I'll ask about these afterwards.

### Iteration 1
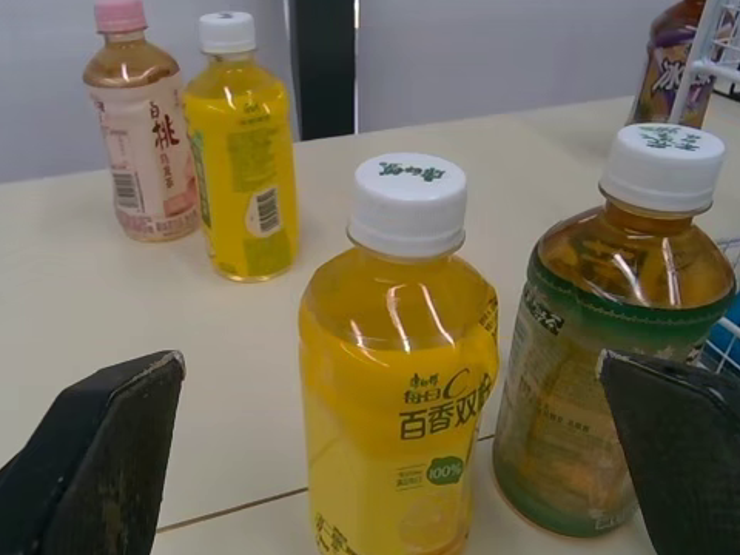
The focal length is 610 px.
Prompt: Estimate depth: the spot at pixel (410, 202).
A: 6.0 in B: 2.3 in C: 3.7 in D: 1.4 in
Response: A

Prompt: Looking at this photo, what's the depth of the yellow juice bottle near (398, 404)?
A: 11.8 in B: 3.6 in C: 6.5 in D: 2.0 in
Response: C


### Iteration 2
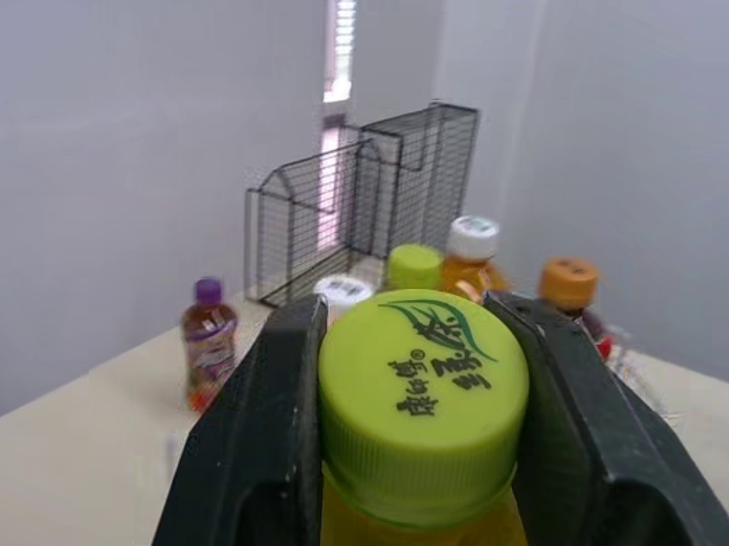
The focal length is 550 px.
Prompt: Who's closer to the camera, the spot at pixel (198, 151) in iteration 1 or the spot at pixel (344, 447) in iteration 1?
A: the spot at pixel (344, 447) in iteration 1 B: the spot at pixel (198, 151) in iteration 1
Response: A

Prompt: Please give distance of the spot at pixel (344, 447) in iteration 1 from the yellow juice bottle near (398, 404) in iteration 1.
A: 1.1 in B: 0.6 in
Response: A


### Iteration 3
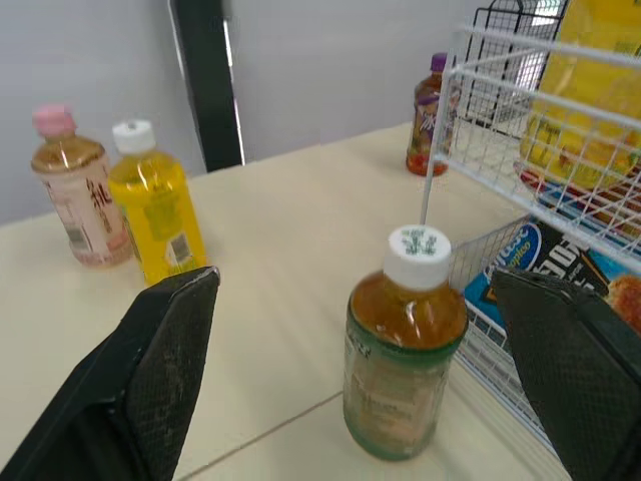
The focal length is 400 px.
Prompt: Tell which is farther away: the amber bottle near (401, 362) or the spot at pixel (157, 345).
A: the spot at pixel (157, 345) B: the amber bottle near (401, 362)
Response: B

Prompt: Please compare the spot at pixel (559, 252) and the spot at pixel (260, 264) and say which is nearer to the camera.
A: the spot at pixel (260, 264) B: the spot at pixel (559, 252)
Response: B

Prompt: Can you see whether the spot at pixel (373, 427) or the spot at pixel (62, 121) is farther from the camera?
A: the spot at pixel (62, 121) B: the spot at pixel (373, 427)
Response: A


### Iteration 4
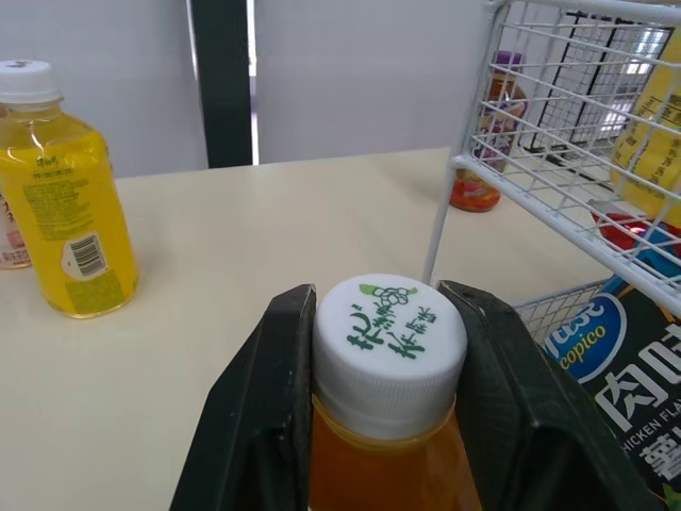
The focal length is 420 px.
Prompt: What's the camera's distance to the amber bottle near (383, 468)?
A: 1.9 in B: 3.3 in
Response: B

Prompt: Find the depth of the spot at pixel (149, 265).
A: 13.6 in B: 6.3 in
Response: A

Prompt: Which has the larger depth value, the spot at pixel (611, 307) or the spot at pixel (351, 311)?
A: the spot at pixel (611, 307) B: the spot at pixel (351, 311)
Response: A

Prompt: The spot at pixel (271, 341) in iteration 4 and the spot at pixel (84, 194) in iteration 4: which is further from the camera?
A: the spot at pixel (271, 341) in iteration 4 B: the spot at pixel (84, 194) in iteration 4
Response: B

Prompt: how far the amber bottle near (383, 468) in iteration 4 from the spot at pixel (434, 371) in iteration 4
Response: 1.0 in

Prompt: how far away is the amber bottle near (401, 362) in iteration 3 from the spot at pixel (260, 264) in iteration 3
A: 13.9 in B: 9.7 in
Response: B

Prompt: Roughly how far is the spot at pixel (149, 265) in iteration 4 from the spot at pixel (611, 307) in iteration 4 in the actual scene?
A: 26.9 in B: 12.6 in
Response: B

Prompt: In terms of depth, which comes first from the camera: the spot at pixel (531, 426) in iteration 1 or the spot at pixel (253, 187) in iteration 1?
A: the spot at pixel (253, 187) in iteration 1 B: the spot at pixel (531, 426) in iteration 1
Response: B

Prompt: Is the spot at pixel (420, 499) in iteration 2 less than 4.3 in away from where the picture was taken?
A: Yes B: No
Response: A

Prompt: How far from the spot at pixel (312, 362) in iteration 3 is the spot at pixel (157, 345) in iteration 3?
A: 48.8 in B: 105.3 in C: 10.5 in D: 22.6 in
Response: C

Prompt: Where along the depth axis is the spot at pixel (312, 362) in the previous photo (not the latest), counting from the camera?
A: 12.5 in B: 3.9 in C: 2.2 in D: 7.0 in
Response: A

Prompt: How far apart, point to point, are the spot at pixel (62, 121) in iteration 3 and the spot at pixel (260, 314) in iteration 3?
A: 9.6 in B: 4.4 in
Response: A

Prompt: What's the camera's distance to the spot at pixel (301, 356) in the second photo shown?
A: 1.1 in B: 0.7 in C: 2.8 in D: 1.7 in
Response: C

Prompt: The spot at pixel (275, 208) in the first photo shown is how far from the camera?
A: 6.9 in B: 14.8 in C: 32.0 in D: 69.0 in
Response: B

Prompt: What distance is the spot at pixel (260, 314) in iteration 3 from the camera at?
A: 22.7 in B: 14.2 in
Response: B

